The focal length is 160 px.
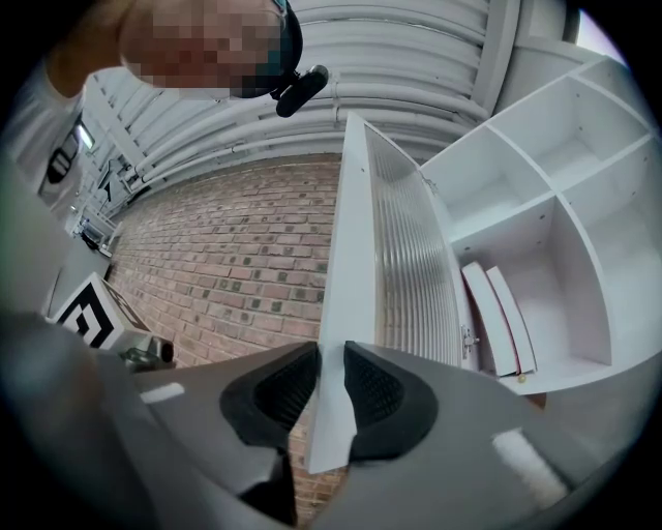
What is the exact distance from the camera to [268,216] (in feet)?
2.515

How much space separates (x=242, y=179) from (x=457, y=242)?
130.2 cm

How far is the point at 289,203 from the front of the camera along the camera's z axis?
80.0 cm

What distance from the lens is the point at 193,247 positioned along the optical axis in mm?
723

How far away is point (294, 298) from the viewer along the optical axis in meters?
0.559

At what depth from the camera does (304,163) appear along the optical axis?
0.998 meters

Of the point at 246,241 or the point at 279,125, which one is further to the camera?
the point at 279,125

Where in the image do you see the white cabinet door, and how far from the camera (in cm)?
[352, 278], 13.4 cm

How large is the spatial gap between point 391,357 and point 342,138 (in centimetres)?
126.0

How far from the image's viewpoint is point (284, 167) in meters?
0.997

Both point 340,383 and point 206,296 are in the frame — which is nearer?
point 340,383

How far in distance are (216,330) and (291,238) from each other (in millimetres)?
503

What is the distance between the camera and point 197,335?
1.645 feet

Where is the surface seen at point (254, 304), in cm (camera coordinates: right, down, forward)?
(-29.7, 16.8, 55.7)

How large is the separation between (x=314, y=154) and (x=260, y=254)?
0.890m

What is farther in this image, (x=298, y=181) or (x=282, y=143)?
(x=282, y=143)

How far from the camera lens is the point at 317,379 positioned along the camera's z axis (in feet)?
0.335

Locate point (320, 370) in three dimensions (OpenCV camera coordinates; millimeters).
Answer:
(-9, 81, 103)
